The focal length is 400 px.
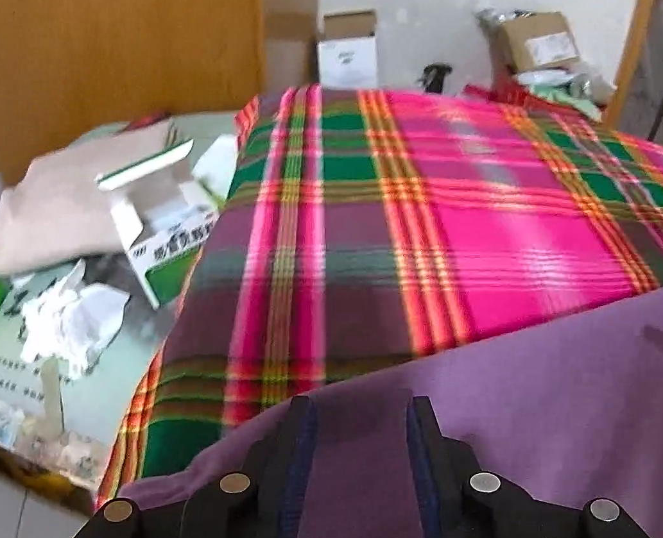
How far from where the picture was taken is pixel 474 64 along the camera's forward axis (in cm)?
103.9

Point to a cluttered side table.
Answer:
[15, 378]

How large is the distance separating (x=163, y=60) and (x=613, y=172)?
0.708 meters

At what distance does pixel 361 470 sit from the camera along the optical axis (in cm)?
11.6

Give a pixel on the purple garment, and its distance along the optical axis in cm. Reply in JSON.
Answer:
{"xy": [592, 442], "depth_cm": 11.6}

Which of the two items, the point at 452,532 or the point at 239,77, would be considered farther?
the point at 239,77

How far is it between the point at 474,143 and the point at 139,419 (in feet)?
0.984

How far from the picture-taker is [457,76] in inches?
42.44

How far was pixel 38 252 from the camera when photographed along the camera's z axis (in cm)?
33.7

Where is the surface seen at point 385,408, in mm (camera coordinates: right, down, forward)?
(18, 48, 129)

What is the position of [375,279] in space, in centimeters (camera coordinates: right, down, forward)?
(2.1, 0.5, 19.0)

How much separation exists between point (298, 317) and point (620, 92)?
139.3 cm

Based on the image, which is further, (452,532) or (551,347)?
(551,347)

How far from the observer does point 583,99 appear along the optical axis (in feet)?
2.648

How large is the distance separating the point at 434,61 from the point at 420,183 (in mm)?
1025

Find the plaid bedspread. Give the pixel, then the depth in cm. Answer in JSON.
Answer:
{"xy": [432, 224], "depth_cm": 22.0}

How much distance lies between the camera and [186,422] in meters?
0.137

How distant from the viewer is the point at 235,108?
0.670m

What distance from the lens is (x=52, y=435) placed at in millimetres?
247

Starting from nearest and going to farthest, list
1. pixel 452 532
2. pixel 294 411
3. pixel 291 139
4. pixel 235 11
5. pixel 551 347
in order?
pixel 452 532, pixel 294 411, pixel 551 347, pixel 291 139, pixel 235 11
